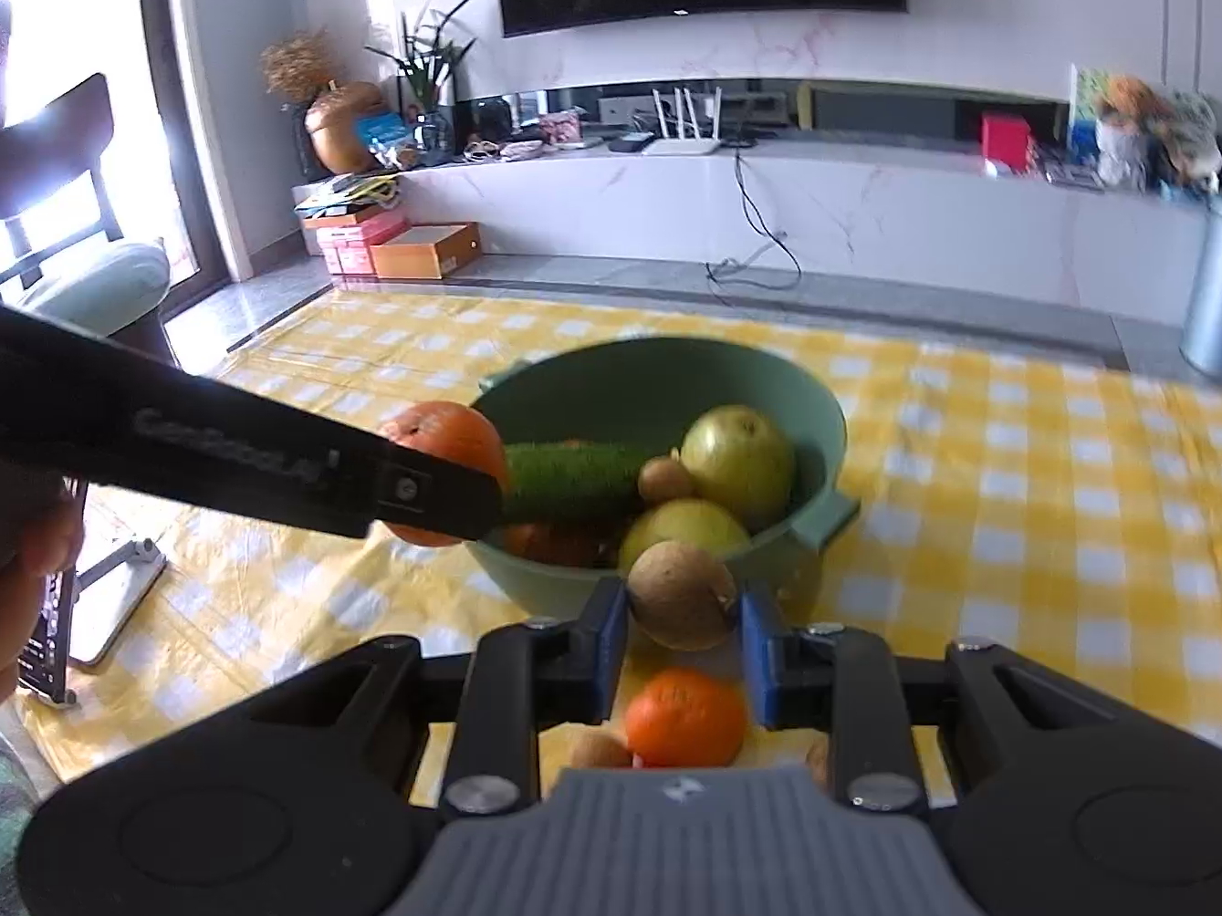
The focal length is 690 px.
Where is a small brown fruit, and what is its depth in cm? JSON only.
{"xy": [683, 591], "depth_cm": 14.0}
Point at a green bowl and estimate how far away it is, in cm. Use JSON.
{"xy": [642, 390], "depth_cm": 39.8}
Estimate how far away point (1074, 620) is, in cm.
28.9
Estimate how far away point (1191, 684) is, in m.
0.242
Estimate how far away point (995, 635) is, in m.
0.291
